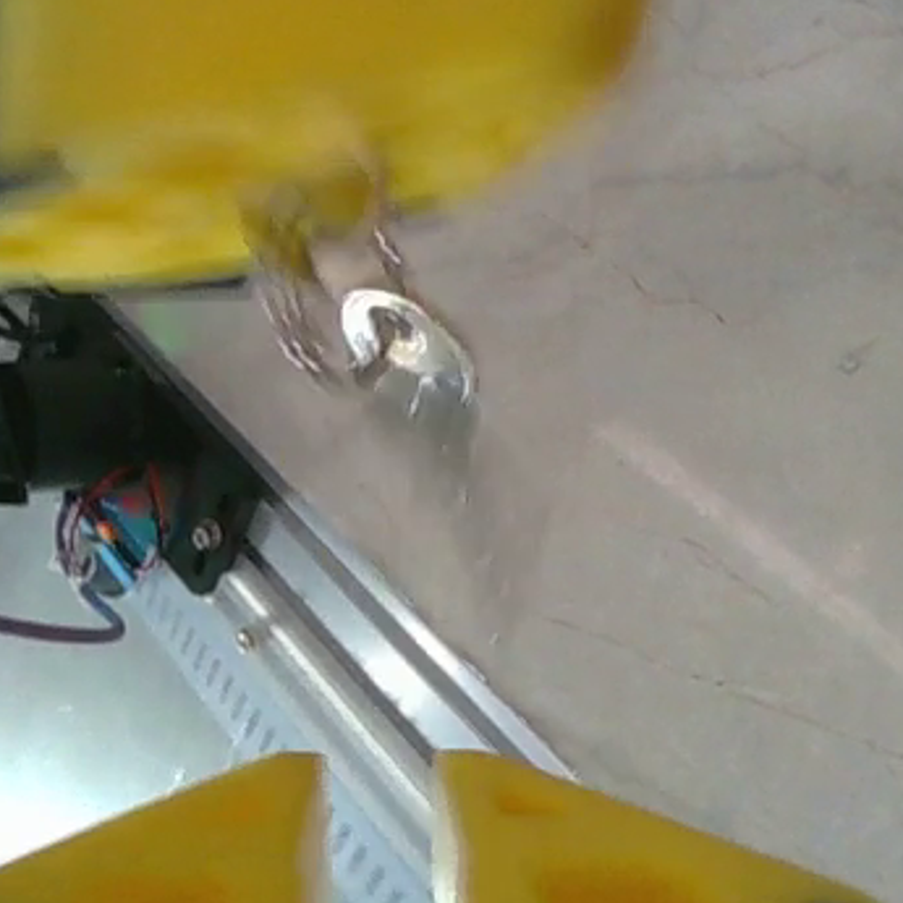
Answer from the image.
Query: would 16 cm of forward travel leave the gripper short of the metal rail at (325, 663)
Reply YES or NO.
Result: YES
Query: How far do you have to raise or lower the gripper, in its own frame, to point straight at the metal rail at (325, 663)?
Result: 20.5 cm down
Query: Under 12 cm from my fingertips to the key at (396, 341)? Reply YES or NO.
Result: NO
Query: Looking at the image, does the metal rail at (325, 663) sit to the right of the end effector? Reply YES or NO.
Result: NO
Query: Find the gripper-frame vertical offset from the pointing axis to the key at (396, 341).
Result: 7.1 cm down
